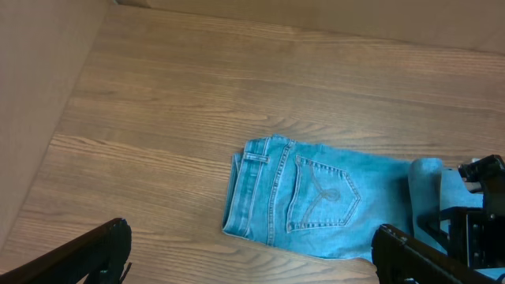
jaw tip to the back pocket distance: 43.6 cm.
